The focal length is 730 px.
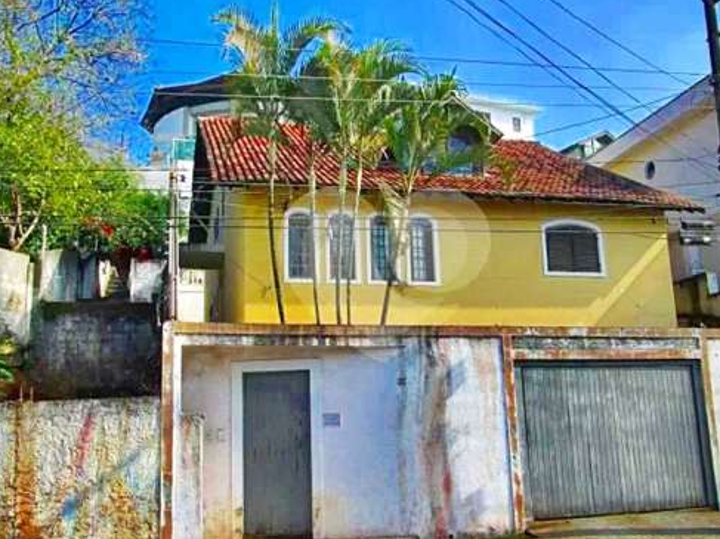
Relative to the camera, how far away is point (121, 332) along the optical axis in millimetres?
12366

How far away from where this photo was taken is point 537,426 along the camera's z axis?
38.3 feet

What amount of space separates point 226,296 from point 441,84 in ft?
22.9

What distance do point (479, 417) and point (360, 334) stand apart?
224 cm

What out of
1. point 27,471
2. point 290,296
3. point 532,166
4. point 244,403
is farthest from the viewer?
point 532,166

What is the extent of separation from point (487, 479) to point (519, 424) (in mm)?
1070

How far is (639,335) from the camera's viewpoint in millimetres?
12410

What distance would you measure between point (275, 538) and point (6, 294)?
6.08 metres

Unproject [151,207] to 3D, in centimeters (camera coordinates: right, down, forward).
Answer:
(-601, -179, 2141)

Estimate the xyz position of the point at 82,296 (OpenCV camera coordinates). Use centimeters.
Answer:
(-613, 59, 1643)

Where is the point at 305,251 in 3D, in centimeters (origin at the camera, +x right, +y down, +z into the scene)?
(-109, -35, 1471)

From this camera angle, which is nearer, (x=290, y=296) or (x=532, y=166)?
(x=290, y=296)

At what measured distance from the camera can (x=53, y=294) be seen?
14.5 meters

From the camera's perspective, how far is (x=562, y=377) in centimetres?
1201

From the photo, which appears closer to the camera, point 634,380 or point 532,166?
point 634,380

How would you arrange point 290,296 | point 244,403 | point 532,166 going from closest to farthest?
1. point 244,403
2. point 290,296
3. point 532,166

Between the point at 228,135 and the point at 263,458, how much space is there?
27.8ft

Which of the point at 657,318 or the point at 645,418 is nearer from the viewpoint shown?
the point at 645,418

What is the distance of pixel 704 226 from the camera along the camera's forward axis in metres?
12.1

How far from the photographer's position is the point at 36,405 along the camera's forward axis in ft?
31.3

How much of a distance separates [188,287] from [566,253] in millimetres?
10025

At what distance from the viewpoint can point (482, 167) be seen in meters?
15.8

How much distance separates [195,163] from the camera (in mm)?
18983
